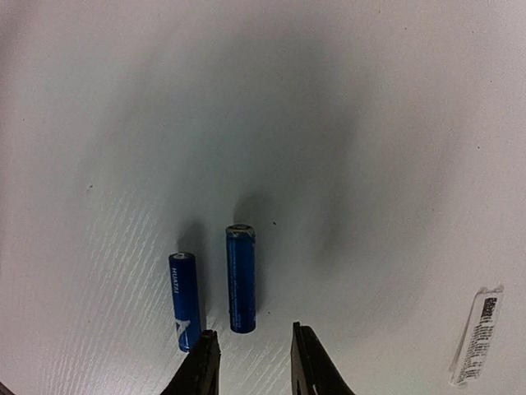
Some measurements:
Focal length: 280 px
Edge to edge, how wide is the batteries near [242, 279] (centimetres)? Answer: 1.0 centimetres
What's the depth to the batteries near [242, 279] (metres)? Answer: 0.101 metres
